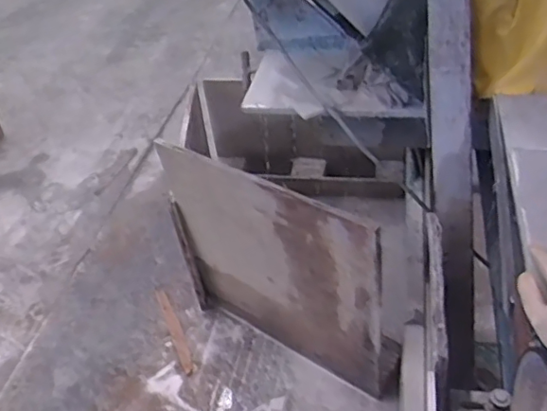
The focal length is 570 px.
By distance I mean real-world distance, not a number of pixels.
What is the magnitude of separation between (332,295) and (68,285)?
92.5cm

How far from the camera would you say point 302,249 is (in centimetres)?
115.0

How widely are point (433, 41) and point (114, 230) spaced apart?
4.306 ft

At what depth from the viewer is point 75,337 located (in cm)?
157.8

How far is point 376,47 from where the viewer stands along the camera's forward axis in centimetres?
92.3

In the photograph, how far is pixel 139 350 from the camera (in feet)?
5.055

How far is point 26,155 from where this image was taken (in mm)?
2211

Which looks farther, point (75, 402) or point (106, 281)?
point (106, 281)

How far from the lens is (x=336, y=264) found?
1111mm

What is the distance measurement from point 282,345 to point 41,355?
25.76 inches

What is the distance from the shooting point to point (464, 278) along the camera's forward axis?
111.6 centimetres

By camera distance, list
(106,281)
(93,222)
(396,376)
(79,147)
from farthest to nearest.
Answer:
1. (79,147)
2. (93,222)
3. (106,281)
4. (396,376)

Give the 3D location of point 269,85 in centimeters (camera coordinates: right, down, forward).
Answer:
(-0.9, -24.9, 117.3)

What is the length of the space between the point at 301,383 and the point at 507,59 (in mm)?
918

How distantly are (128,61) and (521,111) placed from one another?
2.169m

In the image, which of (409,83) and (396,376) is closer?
(409,83)

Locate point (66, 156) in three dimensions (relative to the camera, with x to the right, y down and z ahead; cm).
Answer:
(-79.2, -18.7, 218.3)

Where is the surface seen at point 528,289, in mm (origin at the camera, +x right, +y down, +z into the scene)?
(279, 92, 615)

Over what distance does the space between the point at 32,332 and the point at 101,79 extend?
143.0cm

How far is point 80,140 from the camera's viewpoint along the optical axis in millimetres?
2256

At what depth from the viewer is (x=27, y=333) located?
1618 mm

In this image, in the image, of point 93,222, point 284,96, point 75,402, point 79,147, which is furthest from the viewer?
point 79,147
